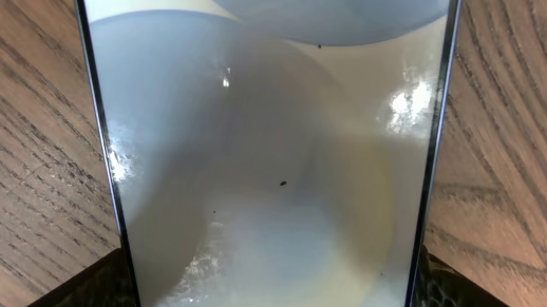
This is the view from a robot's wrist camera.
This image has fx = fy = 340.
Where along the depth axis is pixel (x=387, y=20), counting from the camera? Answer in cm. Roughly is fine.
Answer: Looks like 7 cm.
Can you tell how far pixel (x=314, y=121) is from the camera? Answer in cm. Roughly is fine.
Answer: I'd say 8 cm.
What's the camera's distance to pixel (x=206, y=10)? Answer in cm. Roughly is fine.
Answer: Close to 7 cm.
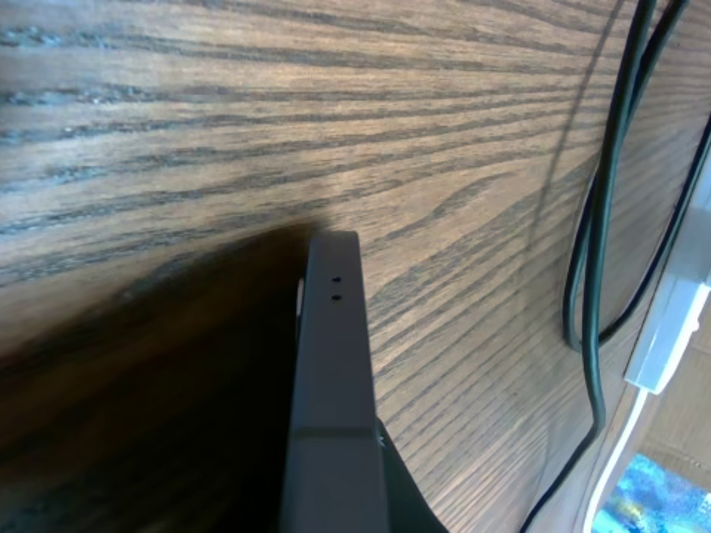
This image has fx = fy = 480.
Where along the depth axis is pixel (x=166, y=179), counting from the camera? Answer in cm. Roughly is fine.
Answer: Looks like 6 cm.
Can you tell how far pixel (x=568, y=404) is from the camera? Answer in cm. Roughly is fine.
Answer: I'd say 28 cm.
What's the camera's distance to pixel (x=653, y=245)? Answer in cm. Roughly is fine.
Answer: Close to 29 cm.
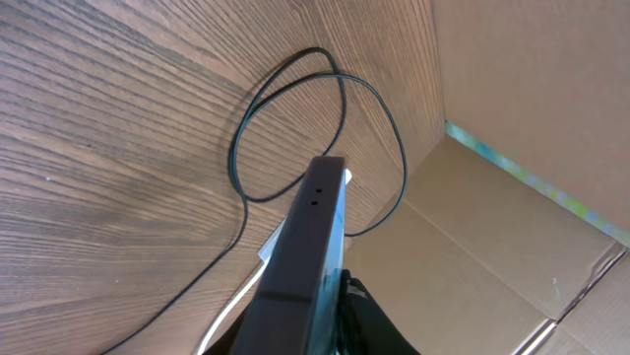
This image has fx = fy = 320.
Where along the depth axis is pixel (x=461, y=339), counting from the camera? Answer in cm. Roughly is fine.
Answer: Looks like 72 cm.
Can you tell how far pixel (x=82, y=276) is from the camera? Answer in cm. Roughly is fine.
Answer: I'd say 32 cm.
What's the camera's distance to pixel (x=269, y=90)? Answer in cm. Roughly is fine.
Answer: Close to 34 cm.
